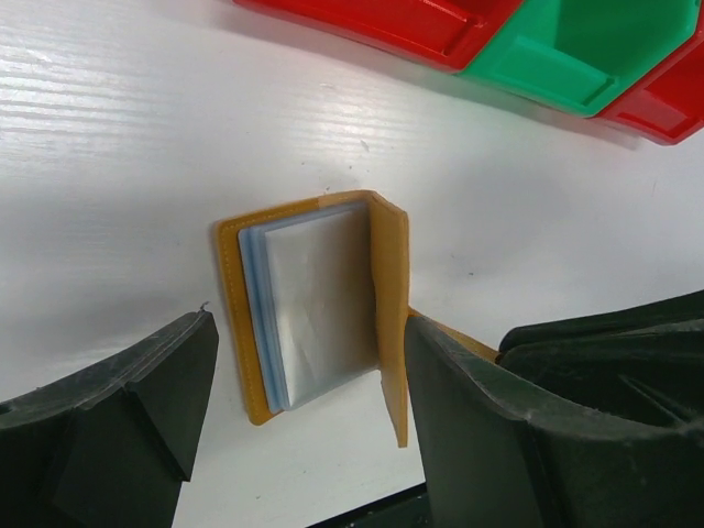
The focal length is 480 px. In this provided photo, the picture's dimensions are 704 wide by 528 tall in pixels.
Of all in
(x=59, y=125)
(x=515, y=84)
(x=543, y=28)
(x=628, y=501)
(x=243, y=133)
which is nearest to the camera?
(x=628, y=501)

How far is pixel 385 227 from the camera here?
23.6 cm

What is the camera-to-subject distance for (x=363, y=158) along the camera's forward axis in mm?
254

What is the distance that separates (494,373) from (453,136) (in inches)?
8.63

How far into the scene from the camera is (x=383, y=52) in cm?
25.0

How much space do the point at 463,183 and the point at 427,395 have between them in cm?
21.0

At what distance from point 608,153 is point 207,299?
0.338 meters

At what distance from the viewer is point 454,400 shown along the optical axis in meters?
0.090

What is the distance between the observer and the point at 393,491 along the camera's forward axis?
311 millimetres

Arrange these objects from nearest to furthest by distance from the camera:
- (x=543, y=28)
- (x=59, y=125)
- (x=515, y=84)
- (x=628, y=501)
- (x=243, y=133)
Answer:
(x=628, y=501)
(x=59, y=125)
(x=243, y=133)
(x=515, y=84)
(x=543, y=28)

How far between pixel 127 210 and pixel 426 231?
168 millimetres

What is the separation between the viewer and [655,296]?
482 millimetres

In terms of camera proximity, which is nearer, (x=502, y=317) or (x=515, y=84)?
(x=515, y=84)

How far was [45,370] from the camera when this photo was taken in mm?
181

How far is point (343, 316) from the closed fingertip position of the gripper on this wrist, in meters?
0.095

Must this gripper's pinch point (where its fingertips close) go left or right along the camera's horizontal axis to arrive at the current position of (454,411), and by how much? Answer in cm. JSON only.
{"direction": "right", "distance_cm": 3.3}

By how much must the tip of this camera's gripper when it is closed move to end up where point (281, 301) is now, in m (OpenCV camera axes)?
(-0.019, -0.001, 0.071)

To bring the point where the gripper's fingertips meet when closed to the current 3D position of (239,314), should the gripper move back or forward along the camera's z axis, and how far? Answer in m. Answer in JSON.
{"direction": "forward", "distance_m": 0.075}

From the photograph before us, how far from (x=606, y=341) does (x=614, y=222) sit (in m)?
0.298

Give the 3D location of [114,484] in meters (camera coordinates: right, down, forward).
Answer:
(-0.040, 0.038, 0.078)

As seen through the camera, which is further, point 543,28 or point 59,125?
point 543,28

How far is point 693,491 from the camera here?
0.123ft

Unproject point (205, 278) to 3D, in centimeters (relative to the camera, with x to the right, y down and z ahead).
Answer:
(-6.7, 0.7, 21.3)

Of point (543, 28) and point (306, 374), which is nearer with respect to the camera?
point (306, 374)

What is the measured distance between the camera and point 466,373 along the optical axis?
0.311 feet

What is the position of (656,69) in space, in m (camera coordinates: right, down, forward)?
(0.178, -0.114, 0.289)

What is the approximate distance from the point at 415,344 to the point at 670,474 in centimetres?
9.2
